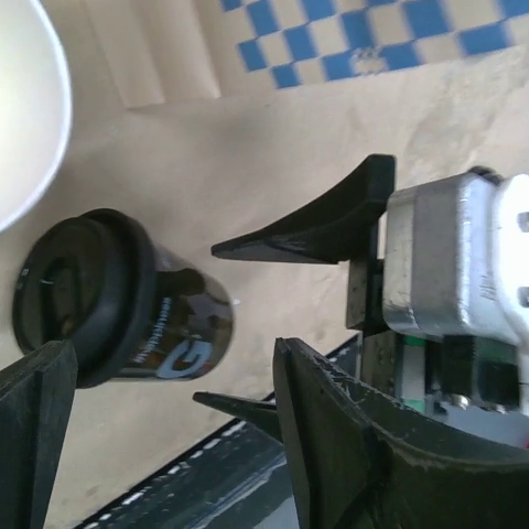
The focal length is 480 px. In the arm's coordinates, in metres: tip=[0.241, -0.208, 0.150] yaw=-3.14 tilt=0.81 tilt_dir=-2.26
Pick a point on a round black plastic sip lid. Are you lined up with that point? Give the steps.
Round black plastic sip lid: pixel (85, 285)
Where the gripper would land, going straight down: (97, 298)
Error right in the image: about 0.000 m
Error up in the image: about 0.002 m
Image right, in the arm's axes = (cos(yaw), sin(yaw)) = (cos(-3.14), sin(-3.14)) = (-1.000, -0.002)
Image up, in the arm's axes = (-sin(yaw), cos(yaw)) = (0.002, -1.000)
Move = error right * image right + error up * image up = 0.000 * (-1.000, -0.002) + 0.002 * (0.002, -1.000) = (0.000, -0.002) m
New position = tip + move = (0.241, -0.208) + (0.000, -0.002) = (0.241, -0.210) m
Length of the move = sqrt(0.000^2 + (-0.002)^2) = 0.002 m
Lined up (within 0.02 m)? 0.002 < 0.02, so yes
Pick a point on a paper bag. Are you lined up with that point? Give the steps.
Paper bag: pixel (189, 49)
Where the gripper would land, going straight down: (97, 298)
Error right in the image: about 0.051 m
Error up in the image: about 0.104 m
Image right, in the arm's axes = (cos(yaw), sin(yaw)) = (cos(-3.14), sin(-3.14)) = (-1.000, -0.002)
Image up, in the arm's axes = (-sin(yaw), cos(yaw)) = (0.002, -1.000)
Move = error right * image right + error up * image up = 0.051 * (-1.000, -0.002) + 0.104 * (0.002, -1.000) = (-0.051, -0.104) m
New position = tip + move = (0.241, -0.208) + (-0.051, -0.104) = (0.190, -0.312) m
Length of the move = sqrt((-0.051)^2 + (-0.104)^2) = 0.116 m
Lined up (within 0.02 m)? 0.116 >= 0.02, so no
